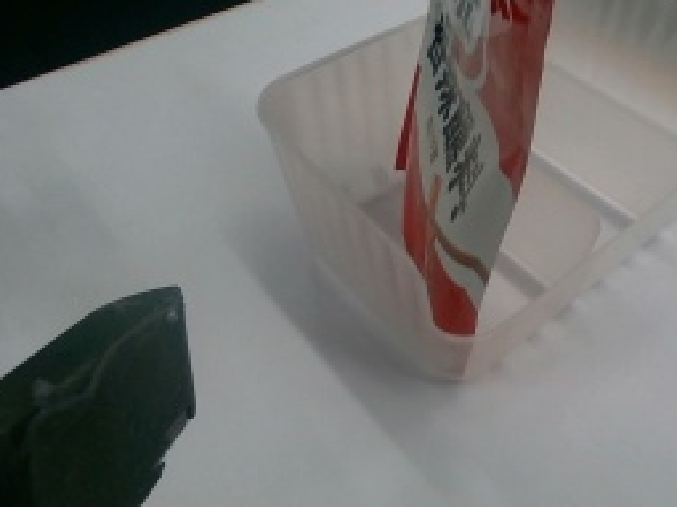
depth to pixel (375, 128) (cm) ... 31
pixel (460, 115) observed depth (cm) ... 20
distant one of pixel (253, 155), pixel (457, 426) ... pixel (253, 155)
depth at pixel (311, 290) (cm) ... 30
